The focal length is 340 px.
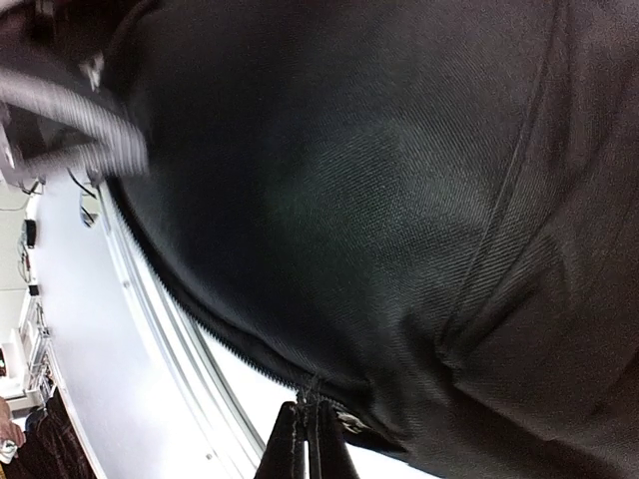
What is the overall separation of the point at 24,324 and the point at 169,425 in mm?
714

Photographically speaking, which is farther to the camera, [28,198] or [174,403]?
[28,198]

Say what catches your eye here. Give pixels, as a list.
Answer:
- zip track (230,346)

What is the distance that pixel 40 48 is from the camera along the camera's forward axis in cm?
10.3

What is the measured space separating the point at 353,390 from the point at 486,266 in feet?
0.260

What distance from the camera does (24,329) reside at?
2.329ft

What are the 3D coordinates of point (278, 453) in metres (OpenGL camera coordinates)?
(-0.008, -0.047, -0.066)

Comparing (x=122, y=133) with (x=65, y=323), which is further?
(x=65, y=323)

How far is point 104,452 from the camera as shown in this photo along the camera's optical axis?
498mm

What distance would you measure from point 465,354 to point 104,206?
51.2 cm

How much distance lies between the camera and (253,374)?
0.316m

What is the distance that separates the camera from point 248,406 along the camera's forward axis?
0.321 metres

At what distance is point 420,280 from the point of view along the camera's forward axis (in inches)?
5.50

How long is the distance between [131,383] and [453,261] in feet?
1.531

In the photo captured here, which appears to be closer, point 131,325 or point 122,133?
point 122,133

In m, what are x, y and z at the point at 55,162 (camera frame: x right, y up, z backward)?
(-0.105, 0.032, -0.111)

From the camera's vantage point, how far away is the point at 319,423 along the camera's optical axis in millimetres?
78

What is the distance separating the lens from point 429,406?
132 mm
